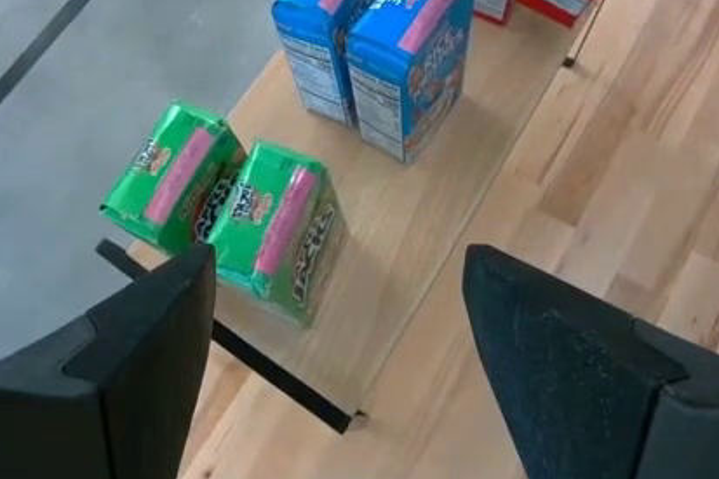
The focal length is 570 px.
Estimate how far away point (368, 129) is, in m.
0.39
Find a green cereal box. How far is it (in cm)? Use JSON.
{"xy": [166, 197], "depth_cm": 28.7}
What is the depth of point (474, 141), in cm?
40.0
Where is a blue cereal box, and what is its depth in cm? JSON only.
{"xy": [409, 35], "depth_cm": 29.7}
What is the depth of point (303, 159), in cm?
28.3
